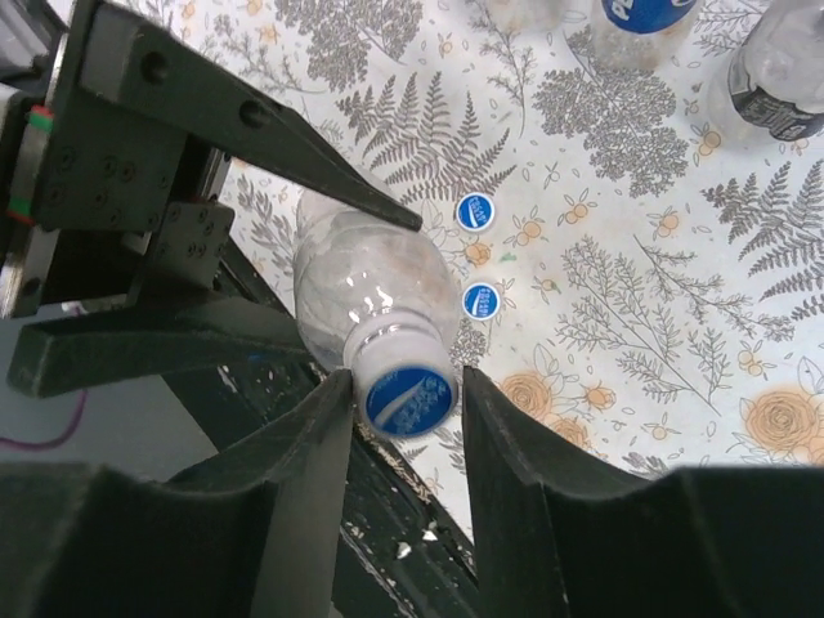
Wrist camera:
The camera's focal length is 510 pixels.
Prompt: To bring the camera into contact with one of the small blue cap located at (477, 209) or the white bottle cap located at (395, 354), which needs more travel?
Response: the small blue cap

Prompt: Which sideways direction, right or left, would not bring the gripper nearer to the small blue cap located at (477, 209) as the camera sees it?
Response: left

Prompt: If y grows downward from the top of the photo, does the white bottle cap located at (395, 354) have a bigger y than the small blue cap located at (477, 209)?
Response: yes

